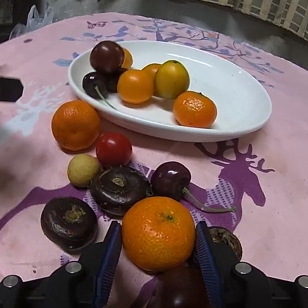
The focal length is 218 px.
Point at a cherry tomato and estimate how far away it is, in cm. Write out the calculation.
Pixel: (113, 149)
Edge pixels: (95, 151), (132, 146)
Span in the image = sqrt((132 - 95)^2 + (151 - 146)^2) = 37 px
Real span: about 2.9 cm
Distance from the camera = focal length * real span / span in the image = 218 * 2.9 / 37 = 17.1 cm
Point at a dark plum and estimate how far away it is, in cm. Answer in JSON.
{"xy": [107, 56], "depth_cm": 19.5}
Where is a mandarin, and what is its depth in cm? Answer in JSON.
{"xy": [158, 233], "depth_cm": 11.0}
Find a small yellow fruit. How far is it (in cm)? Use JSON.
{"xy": [83, 170], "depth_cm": 15.0}
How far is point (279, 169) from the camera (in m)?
0.205
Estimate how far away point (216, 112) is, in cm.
19.9
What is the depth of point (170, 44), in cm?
32.9
